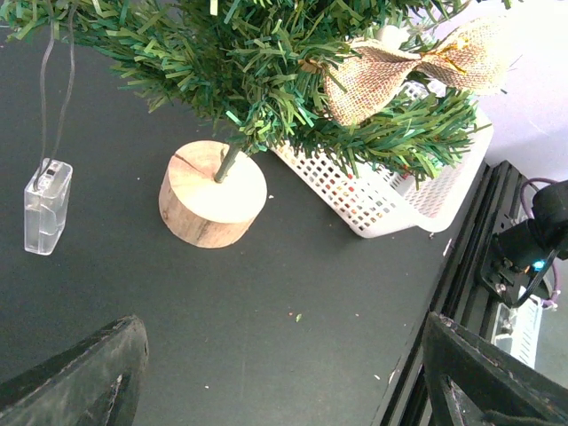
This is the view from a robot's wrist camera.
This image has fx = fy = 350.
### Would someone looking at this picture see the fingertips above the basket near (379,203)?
No.

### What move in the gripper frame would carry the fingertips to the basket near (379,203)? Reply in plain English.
Move 98 mm to the right, 81 mm down and 278 mm forward.

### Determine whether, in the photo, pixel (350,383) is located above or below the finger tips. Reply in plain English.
In the photo, pixel (350,383) is below the finger tips.

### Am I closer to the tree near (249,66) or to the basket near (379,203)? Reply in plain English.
The answer is the tree.

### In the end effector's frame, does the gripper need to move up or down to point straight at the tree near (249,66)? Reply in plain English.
In gripper coordinates, pointing straight at the tree near (249,66) requires the gripper to move up.

